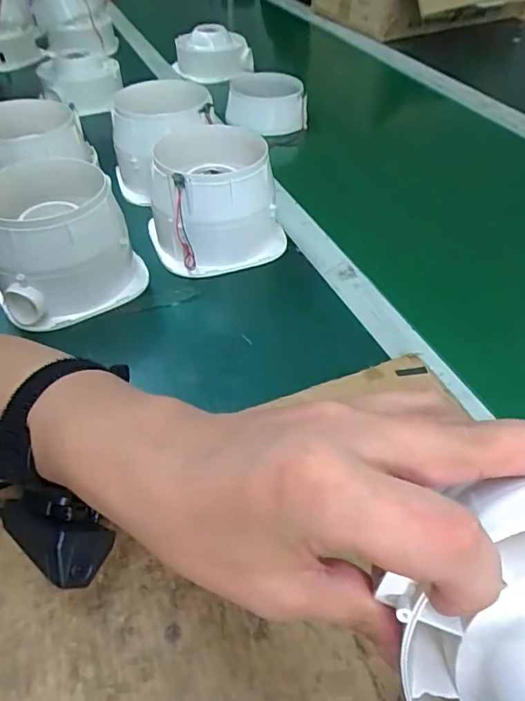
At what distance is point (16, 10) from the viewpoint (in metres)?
1.033

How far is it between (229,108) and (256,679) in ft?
2.381

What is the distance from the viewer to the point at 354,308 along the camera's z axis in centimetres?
48.8

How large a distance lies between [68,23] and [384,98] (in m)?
0.750

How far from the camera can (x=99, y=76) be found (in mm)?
850

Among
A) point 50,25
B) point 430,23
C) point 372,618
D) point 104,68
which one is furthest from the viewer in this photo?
point 50,25

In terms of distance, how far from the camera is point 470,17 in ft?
3.392

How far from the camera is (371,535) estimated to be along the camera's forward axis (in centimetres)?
13.8

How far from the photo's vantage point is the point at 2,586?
29.6 centimetres

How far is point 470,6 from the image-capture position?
3.290ft

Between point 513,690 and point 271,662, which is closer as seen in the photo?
point 513,690

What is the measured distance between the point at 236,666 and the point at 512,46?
4.033 feet

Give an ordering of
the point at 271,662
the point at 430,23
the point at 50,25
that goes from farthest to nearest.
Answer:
the point at 50,25 → the point at 430,23 → the point at 271,662

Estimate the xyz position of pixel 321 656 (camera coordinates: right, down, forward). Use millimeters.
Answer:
(31, 163, 271)

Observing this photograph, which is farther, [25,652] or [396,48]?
[396,48]

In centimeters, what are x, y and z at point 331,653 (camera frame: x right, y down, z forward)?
(3.7, 16.3, 27.2)

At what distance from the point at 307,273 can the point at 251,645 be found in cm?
34.1

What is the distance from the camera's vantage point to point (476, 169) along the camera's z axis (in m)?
0.918

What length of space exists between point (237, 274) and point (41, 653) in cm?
35.4

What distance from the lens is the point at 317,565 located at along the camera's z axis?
0.577 feet

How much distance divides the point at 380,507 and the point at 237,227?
1.315ft

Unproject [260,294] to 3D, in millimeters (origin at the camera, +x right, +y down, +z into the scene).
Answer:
(-2, -57, 511)
